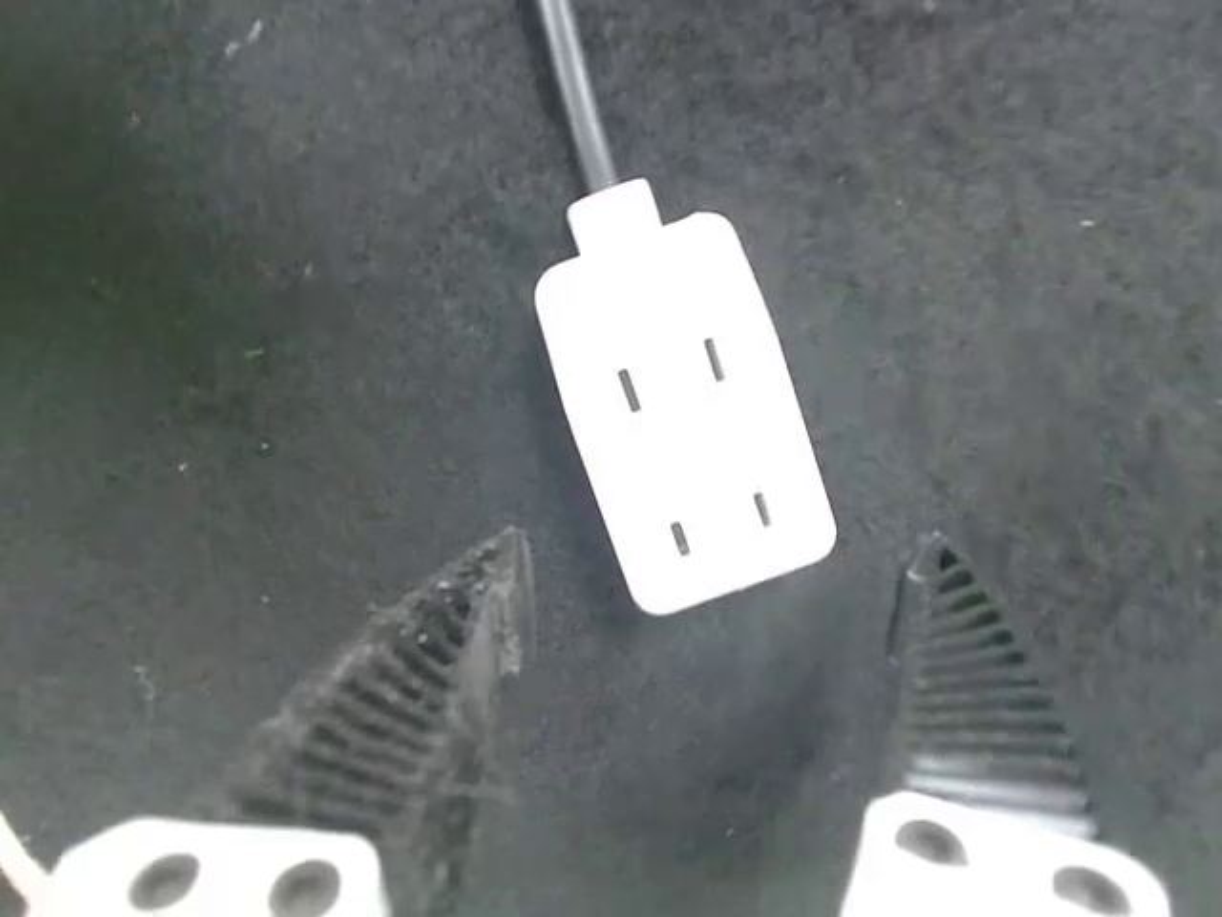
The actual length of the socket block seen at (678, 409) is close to 5.9 cm.
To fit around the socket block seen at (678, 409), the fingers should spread 3.1 cm.
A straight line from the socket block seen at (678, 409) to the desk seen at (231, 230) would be 7.0 cm long.
